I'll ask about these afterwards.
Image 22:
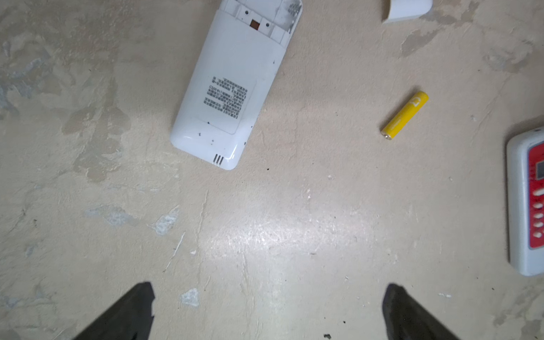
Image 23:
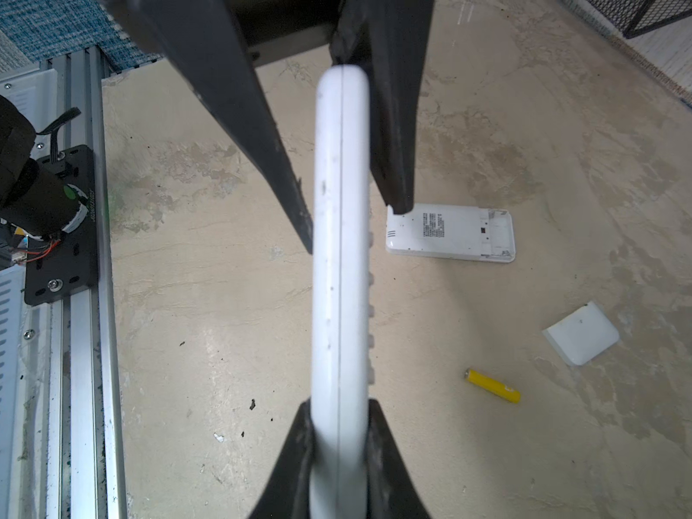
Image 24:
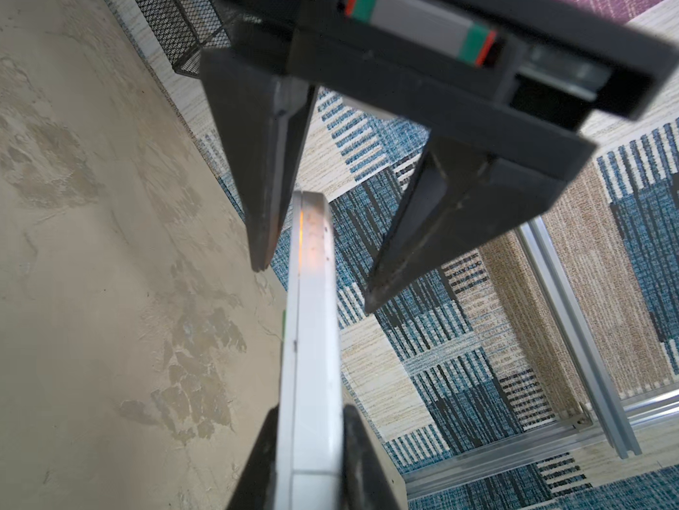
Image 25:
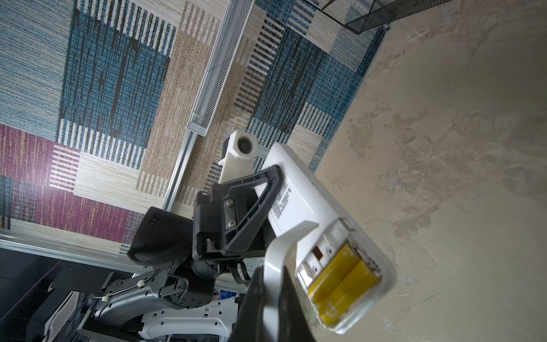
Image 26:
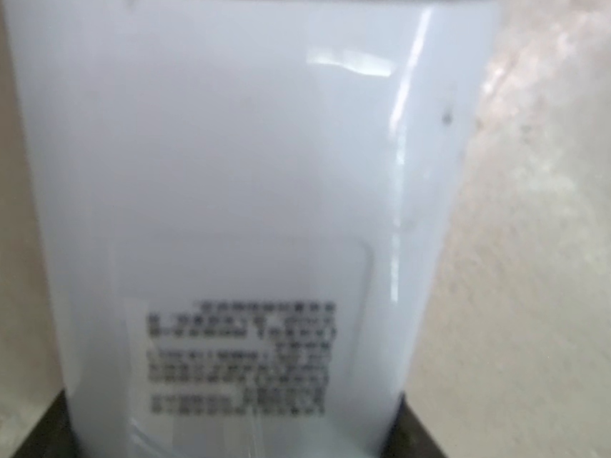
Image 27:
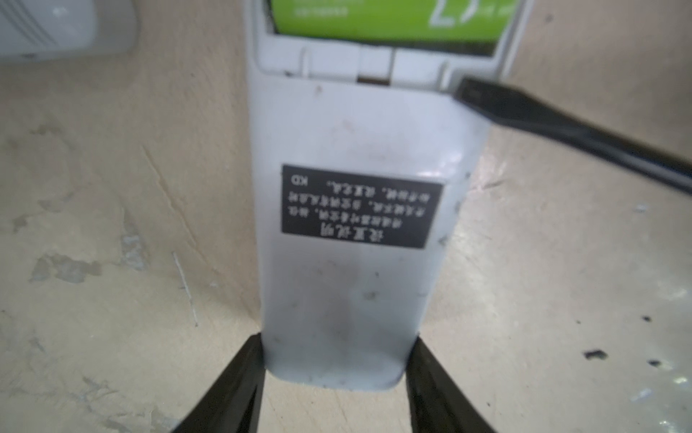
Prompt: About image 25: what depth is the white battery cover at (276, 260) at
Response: Approximately 0.081 metres.

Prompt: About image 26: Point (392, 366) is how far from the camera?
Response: Approximately 0.076 metres.

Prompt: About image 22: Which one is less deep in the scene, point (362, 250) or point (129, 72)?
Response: Point (129, 72).

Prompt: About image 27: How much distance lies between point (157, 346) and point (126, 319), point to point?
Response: Approximately 0.020 metres.

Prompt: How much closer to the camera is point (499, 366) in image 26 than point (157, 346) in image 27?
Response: 0.023 metres.

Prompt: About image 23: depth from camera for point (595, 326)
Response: Approximately 0.267 metres.

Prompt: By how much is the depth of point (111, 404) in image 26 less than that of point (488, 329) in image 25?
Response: 0.125 metres.

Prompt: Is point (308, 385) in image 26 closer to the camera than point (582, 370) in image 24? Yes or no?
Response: Yes.

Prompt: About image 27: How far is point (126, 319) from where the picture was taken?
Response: Approximately 0.119 metres.

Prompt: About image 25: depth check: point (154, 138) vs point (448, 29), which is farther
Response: Point (154, 138).

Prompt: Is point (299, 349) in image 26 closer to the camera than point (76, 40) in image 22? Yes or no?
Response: Yes.

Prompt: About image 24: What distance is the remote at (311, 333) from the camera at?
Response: Approximately 0.092 metres.

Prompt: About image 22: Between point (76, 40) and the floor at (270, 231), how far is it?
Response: Approximately 0.199 metres.

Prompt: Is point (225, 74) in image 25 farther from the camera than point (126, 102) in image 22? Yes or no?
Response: Yes.

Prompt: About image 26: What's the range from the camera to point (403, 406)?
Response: Approximately 0.092 metres.

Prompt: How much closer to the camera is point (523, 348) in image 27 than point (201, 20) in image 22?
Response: 0.067 metres.

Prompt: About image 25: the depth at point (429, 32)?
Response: Approximately 0.385 metres.

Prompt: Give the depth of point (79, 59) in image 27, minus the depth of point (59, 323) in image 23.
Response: -0.226 metres.

